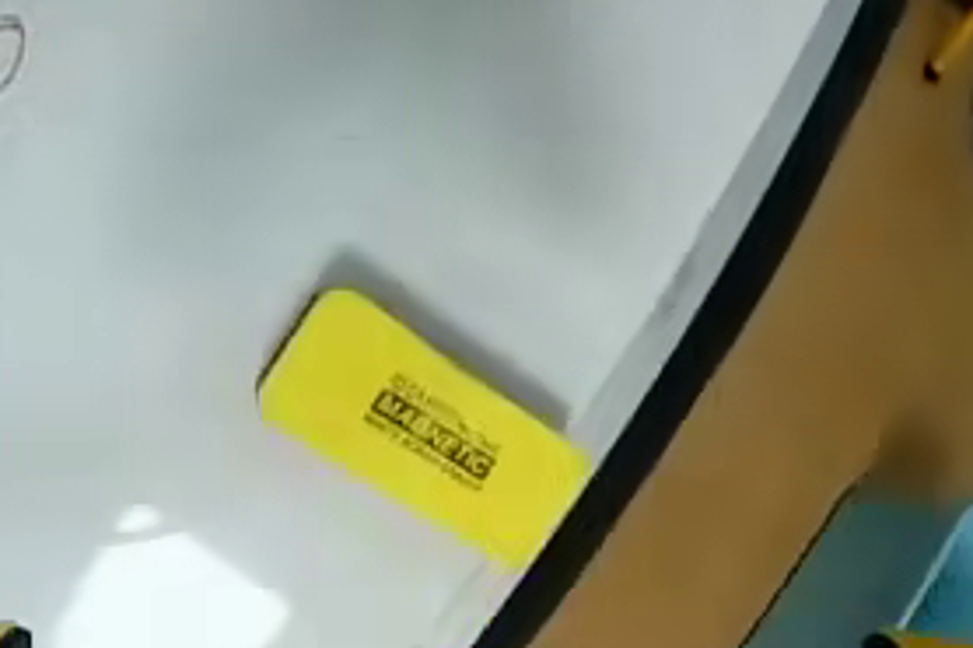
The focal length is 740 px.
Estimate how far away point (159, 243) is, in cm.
23.5
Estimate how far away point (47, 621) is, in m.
0.226
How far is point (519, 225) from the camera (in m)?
0.268
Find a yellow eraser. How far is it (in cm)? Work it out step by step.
Location: (355, 387)
Edges: (384, 489), (464, 369)
Size in the image = √((464 - 384)² + (489 - 369)²) = 144 px
Physical size ≈ 4.7 cm
Distance from the camera = focal length × physical size / size in the image = 740 × 4.7 / 144 = 24.2 cm
